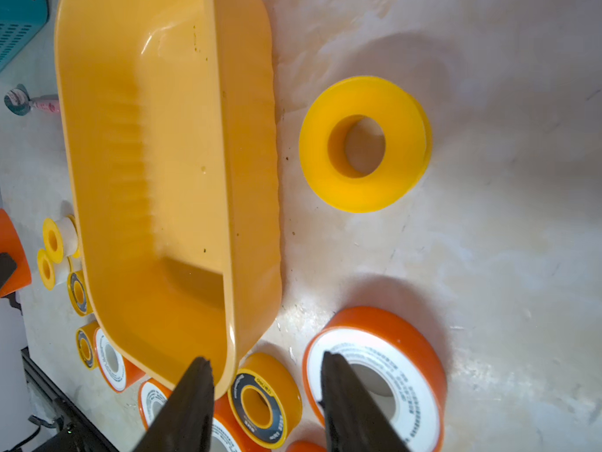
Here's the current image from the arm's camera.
Getting the TCP in line with the shallow yellow-orange plastic storage box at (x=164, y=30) takes 0.084 m left and 0.100 m up.
Relative to the end effector, the plain yellow spool at (x=360, y=98) falls on the right.
The fingertips would draw even with the plain yellow spool at (x=360, y=98) after a forward move of 0.076 m.
Ignoring sideways offset, the shallow yellow-orange plastic storage box is ahead of the fingertips along the approach axis by 0.202 m.
